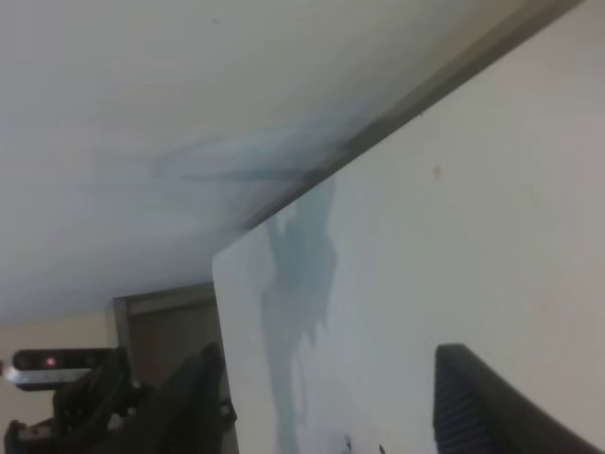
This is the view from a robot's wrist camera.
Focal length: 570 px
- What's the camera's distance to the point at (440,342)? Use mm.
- From the lens, the point at (440,342) is about 339 mm away.
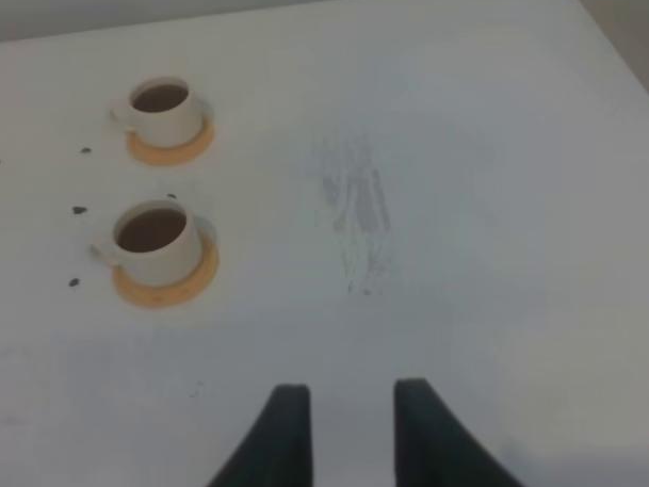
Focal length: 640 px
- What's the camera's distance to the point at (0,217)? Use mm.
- From the lens, the point at (0,217) is about 488 mm away.
